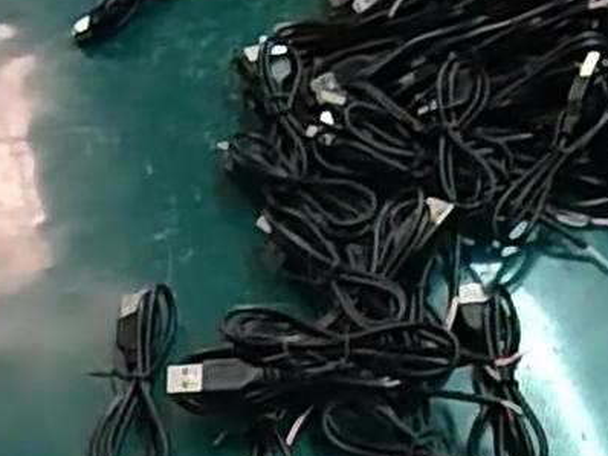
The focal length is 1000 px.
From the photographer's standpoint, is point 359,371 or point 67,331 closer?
point 359,371

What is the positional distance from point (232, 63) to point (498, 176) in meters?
0.16

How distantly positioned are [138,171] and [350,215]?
109 millimetres

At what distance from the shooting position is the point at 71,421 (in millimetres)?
347

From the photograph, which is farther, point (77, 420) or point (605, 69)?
point (605, 69)

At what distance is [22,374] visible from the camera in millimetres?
372

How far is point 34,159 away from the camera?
461mm

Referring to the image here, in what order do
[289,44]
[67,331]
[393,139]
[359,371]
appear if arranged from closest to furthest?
[359,371] → [67,331] → [393,139] → [289,44]

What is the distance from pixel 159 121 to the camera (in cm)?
48.0

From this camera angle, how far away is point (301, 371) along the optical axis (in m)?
0.34

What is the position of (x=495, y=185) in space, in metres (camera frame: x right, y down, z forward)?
(0.076, -0.017, 0.396)

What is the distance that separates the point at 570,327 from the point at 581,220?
0.05m

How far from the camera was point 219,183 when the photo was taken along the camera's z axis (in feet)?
1.44

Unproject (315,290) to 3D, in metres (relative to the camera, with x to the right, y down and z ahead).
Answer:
(0.004, 0.024, 0.379)

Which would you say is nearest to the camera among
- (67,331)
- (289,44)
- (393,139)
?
(67,331)

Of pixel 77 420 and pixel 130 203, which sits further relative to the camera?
pixel 130 203

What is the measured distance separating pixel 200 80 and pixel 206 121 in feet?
0.10

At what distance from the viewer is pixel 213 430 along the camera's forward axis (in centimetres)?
34.1

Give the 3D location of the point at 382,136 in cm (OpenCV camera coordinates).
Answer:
(3.3, -3.9, 42.8)

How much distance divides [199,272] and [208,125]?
9.4cm

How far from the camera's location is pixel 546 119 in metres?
0.44

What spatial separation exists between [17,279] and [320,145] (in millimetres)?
139

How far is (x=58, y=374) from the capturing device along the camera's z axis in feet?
1.19
